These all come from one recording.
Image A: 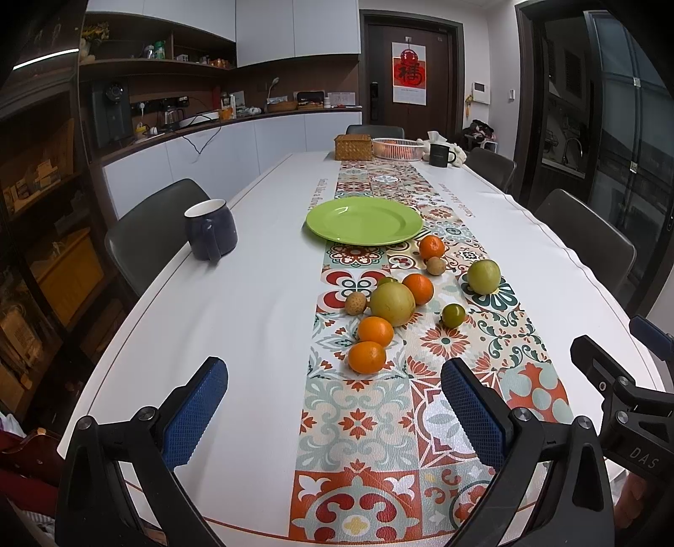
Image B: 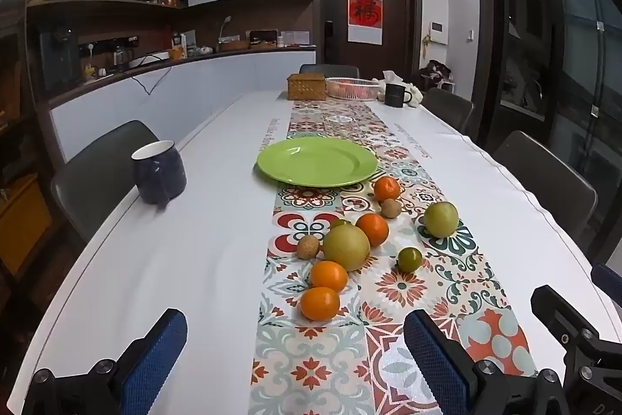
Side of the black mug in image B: left.
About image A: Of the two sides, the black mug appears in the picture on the left.
